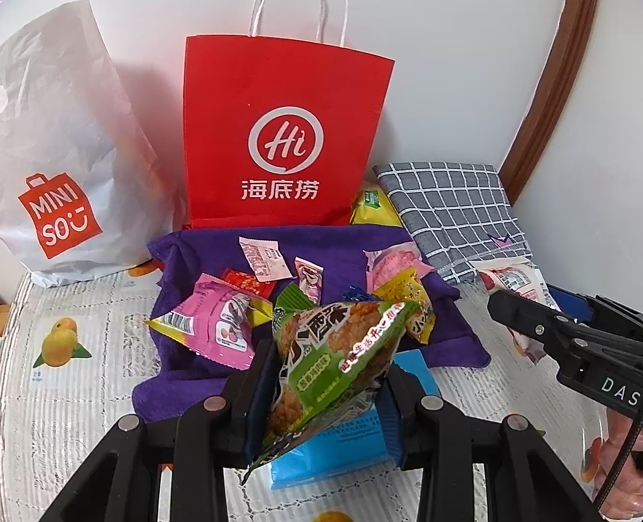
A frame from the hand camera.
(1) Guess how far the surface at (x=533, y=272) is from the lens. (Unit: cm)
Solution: 15.5
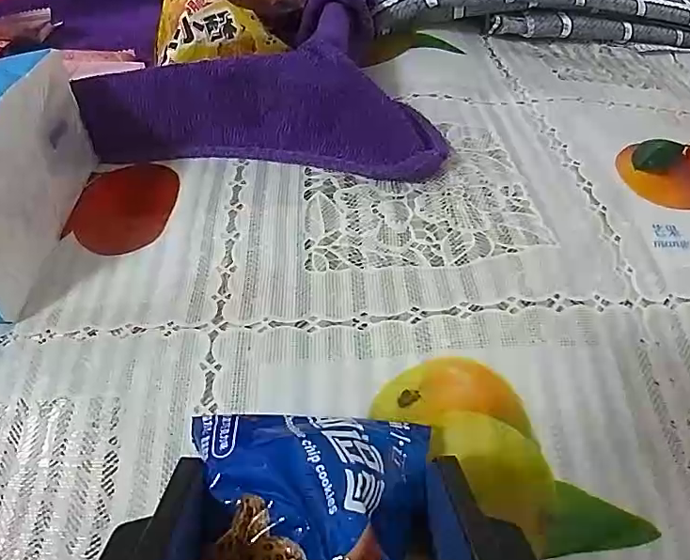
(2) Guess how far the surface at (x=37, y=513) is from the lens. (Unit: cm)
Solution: 11.8
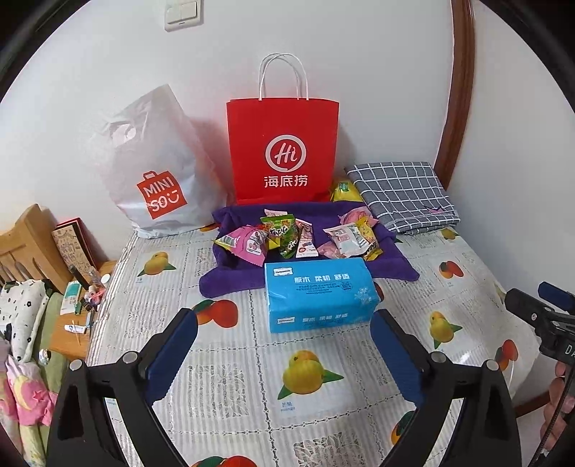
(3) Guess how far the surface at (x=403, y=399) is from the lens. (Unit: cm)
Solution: 21.0
